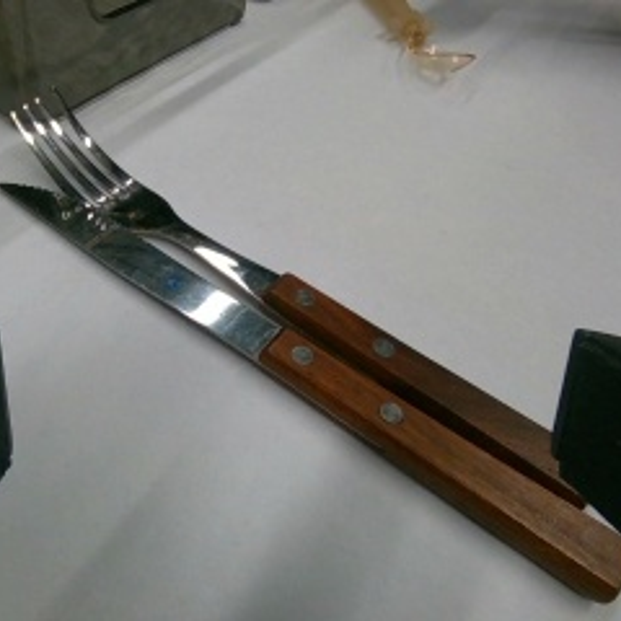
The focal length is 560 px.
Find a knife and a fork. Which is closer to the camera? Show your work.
Knife: at (567, 542), depth ≈ 12.9 cm
Fork: at (86, 174), depth ≈ 19.7 cm
Compare the depths: 12.9 < 19.7
Answer: knife
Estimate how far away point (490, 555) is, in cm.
13.6
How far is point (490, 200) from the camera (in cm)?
22.7
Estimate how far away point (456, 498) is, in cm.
13.7
